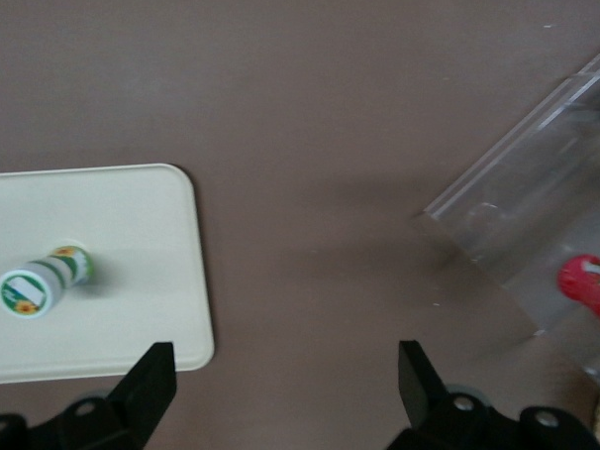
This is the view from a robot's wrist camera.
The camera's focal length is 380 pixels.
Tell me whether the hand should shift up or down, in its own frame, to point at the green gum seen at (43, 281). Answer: For pointing at the green gum seen at (43, 281), the required vertical shift in gripper coordinates is down.
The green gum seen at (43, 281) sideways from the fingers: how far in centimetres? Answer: In the left-right direction, the green gum seen at (43, 281) is displaced from the claw by 26.3 centimeters to the left.
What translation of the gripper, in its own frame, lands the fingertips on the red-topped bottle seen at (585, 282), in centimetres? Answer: In the gripper frame, the offset from the fingertips to the red-topped bottle seen at (585, 282) is 26.7 centimeters to the right, 3.9 centimeters down and 20.1 centimeters forward.
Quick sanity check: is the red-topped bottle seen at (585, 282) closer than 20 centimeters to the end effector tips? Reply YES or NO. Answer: NO
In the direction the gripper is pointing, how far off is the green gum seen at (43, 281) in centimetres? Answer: The gripper's remaining advance to be level with the green gum seen at (43, 281) is 22.0 centimeters.
